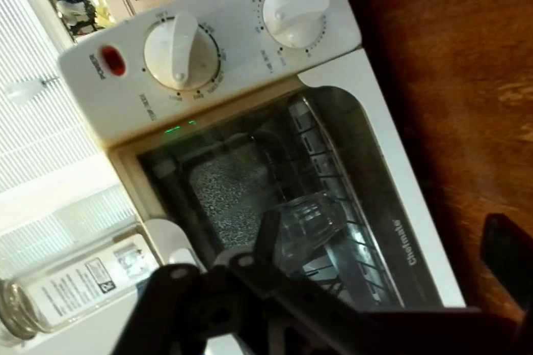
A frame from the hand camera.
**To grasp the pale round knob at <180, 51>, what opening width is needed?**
It measures about 3.8 centimeters.

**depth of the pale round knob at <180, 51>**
It's 20.1 centimeters away.

